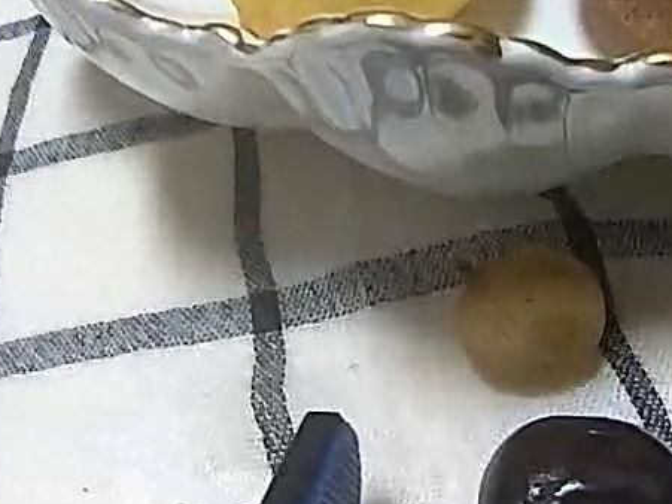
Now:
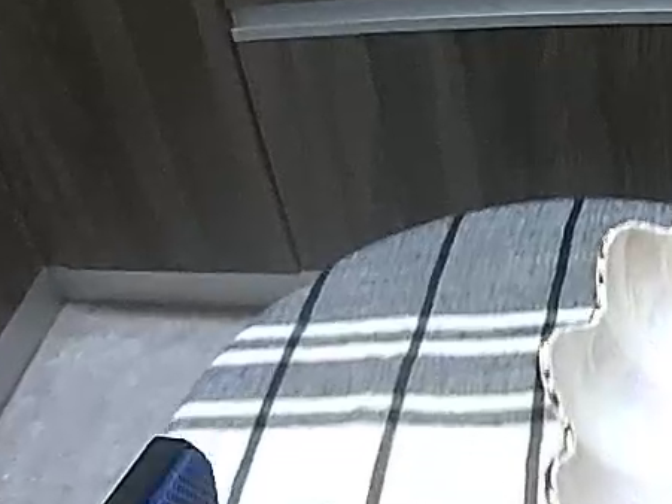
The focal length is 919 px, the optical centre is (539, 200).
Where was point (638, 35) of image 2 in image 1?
out of view
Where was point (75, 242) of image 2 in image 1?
out of view
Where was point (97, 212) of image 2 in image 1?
out of view
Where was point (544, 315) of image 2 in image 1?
out of view
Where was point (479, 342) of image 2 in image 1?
out of view
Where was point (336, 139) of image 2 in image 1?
out of view
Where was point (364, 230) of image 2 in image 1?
out of view
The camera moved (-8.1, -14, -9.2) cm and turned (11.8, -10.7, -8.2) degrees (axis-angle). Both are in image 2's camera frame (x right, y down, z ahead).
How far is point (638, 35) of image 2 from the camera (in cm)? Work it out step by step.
Same point in image 1: out of view, so can't triangulate
Estimated depth ≈ 83.1 cm
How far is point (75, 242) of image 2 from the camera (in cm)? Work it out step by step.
Same point in image 1: out of view, so can't triangulate
Estimated depth ≈ 106.8 cm
